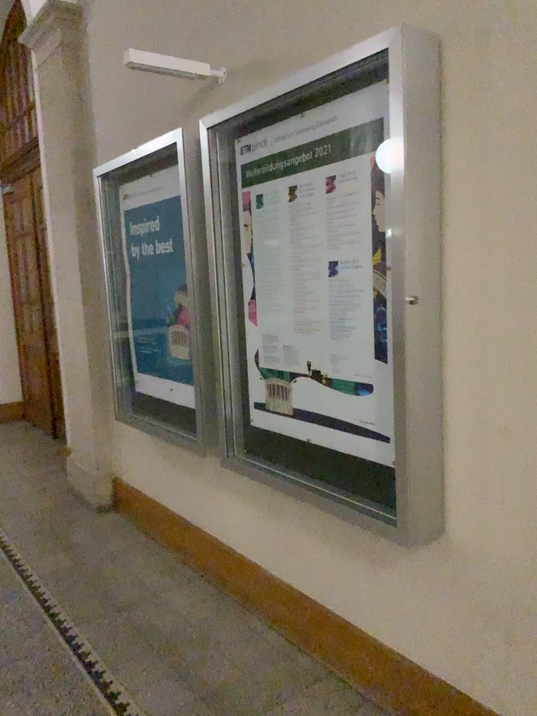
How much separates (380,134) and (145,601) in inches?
92.9

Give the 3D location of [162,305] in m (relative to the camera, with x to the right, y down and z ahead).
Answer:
(-0.56, -0.24, 3.16)

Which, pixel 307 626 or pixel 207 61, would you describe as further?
pixel 207 61

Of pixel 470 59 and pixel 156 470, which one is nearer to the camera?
pixel 470 59

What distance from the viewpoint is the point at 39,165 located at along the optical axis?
13.8 feet

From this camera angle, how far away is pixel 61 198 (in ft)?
13.6

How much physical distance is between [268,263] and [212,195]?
461mm

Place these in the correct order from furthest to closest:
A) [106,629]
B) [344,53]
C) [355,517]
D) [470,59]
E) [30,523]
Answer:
[30,523] → [106,629] → [355,517] → [344,53] → [470,59]

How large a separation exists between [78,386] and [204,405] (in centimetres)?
196

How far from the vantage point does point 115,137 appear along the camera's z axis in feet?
11.8

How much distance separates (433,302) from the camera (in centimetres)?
177

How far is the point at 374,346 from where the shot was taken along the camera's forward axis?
6.31ft

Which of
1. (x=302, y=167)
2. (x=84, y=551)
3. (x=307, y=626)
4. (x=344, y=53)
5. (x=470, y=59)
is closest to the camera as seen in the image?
(x=470, y=59)

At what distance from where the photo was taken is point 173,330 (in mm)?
2881

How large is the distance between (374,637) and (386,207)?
1.53 metres

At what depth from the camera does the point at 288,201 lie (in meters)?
2.20

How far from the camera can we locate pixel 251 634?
2.58 m

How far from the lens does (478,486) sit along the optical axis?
1.74 m

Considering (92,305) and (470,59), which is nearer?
(470,59)

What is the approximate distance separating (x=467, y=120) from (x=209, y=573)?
244 cm

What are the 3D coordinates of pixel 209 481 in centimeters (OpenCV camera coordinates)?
(-30, 68, 309)

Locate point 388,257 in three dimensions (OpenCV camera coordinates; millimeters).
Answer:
(347, -265, 1704)

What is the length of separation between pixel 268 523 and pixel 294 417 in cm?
64
